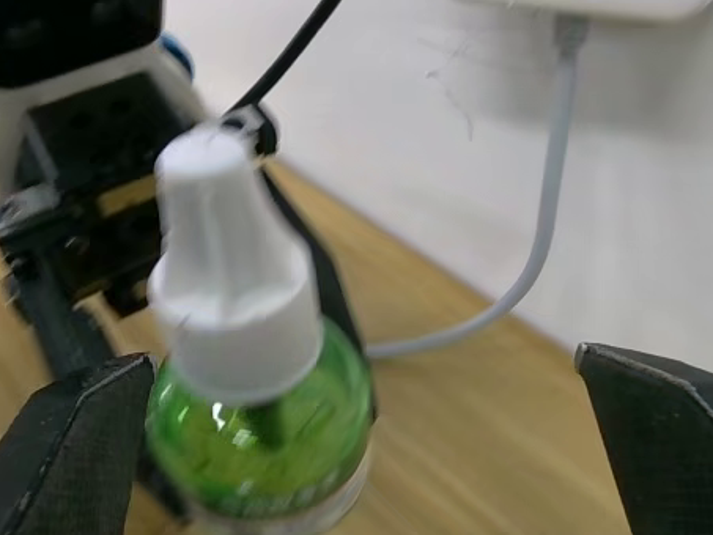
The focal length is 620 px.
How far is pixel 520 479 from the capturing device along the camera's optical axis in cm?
28.3

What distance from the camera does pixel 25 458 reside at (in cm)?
6.4

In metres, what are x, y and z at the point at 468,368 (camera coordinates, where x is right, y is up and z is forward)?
(0.058, -0.053, 0.323)

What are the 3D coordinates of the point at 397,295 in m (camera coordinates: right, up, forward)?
(0.023, -0.016, 0.347)

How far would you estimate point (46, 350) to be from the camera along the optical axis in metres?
0.136

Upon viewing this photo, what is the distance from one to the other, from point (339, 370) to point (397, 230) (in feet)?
0.857

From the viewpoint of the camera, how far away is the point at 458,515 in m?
0.271

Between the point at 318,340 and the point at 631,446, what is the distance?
52 mm

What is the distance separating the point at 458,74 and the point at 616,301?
12.7cm

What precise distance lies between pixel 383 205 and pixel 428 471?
15.9cm

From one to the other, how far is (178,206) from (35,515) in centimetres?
4.2

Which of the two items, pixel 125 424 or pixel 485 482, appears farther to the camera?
pixel 485 482

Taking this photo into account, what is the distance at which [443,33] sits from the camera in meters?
0.277

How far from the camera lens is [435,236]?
1.166ft

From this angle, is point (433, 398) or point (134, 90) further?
point (433, 398)

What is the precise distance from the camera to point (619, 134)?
246 mm

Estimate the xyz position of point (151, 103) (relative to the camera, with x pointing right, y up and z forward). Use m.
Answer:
(-0.051, 0.041, 0.152)

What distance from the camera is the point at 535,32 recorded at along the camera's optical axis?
247 millimetres

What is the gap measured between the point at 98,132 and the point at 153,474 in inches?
3.19

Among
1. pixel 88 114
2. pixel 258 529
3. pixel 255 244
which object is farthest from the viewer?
pixel 88 114

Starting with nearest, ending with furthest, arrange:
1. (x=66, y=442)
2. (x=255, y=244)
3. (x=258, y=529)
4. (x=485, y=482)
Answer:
(x=66, y=442) < (x=255, y=244) < (x=258, y=529) < (x=485, y=482)

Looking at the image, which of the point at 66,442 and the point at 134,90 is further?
the point at 134,90

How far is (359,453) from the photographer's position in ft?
0.410
